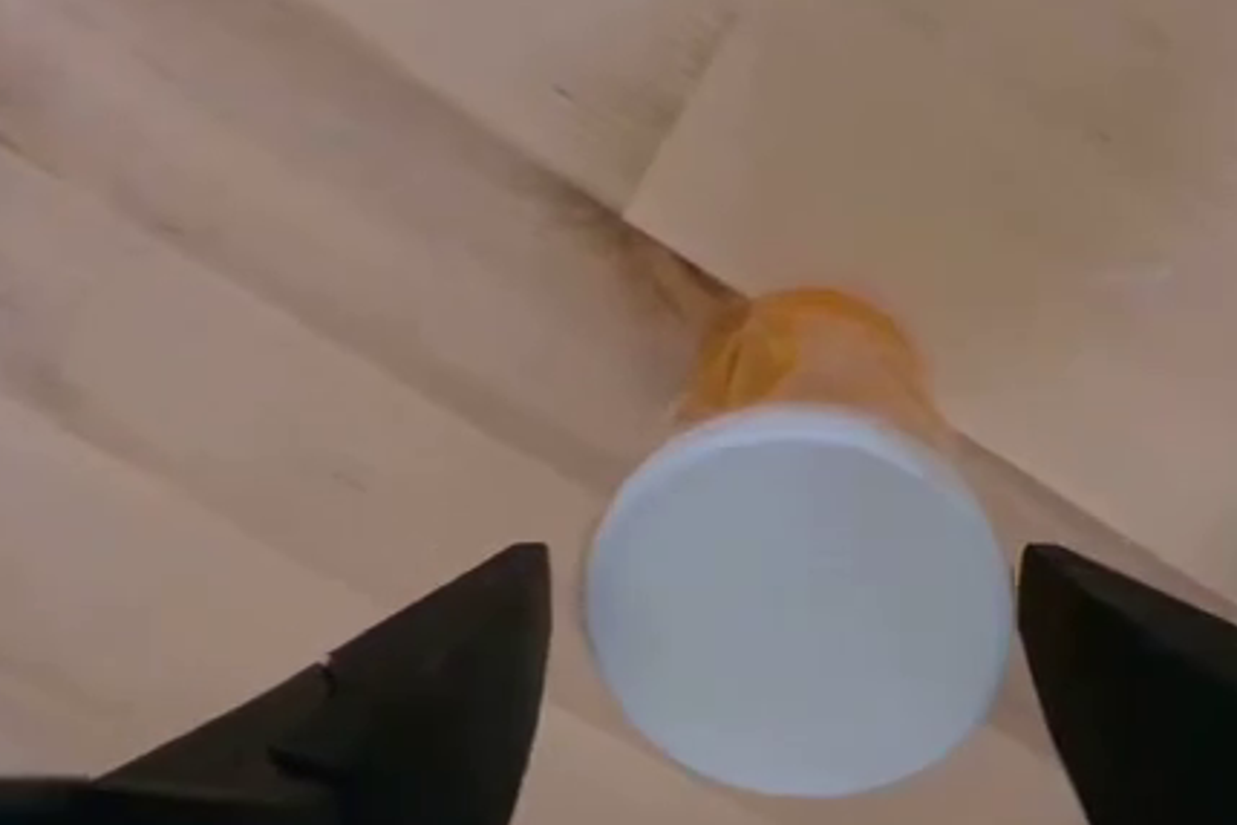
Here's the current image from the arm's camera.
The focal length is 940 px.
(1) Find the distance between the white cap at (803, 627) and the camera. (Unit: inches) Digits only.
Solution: 4
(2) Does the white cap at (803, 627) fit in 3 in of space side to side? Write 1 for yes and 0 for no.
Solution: 1
